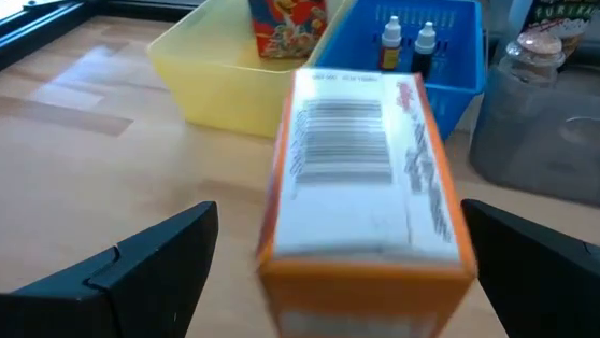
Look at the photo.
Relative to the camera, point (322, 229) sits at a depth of 7cm.
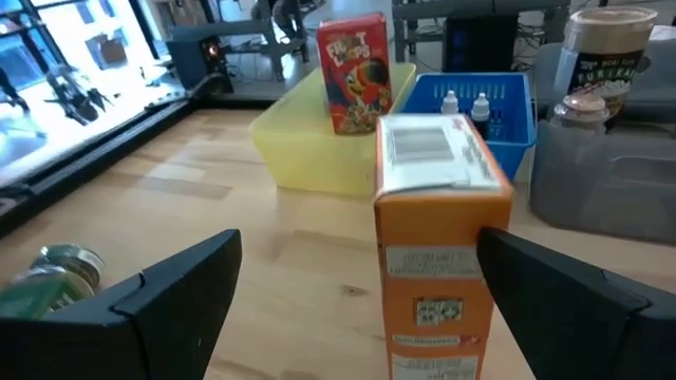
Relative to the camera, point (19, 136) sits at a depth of 285cm.
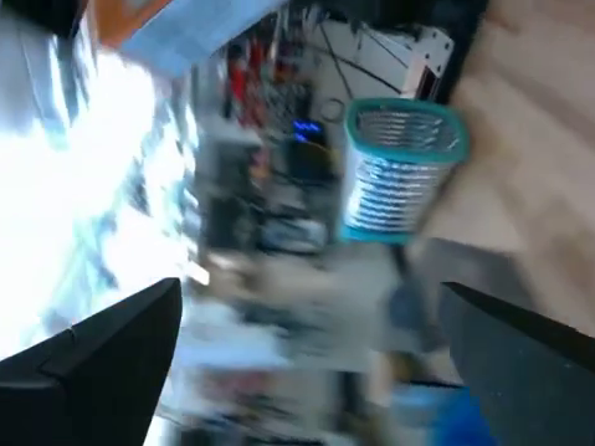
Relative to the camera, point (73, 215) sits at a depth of 349cm.
